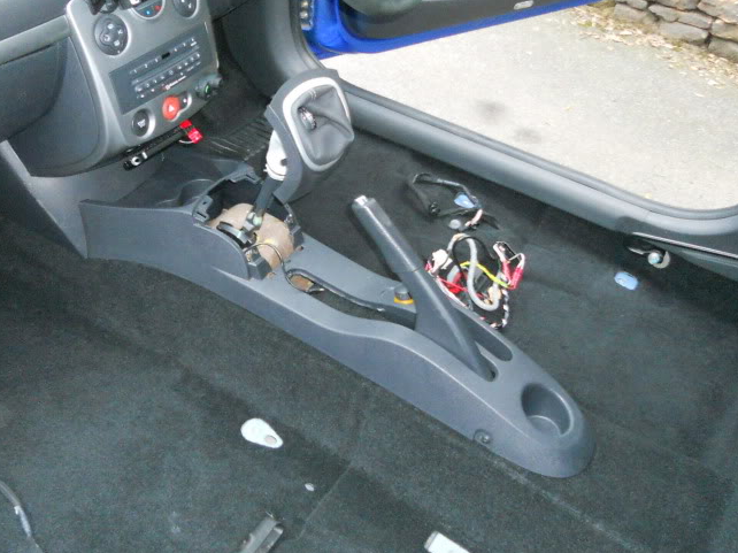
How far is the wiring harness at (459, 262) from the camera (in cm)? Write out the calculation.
Opposite edges: (406, 184), (511, 312)
True size ≈ 28.2 cm
Size in pixels = √((511 - 406)² + (312 - 184)²) = 166 px
Focal length ≈ 920 px
Depth = focal length · true size / size in pixels = 920 · 28.2 / 166 = 156.3 cm
